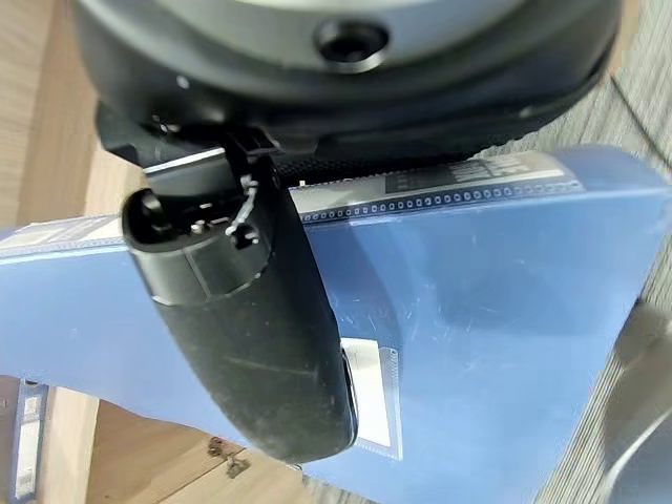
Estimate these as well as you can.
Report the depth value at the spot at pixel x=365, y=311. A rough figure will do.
approx. 9 cm

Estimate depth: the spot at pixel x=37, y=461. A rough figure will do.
approx. 43 cm

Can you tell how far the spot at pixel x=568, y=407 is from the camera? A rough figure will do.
approx. 10 cm

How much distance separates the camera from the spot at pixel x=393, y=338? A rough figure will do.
approx. 10 cm

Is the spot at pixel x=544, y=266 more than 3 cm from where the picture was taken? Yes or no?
yes

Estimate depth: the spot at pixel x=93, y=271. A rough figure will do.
approx. 11 cm

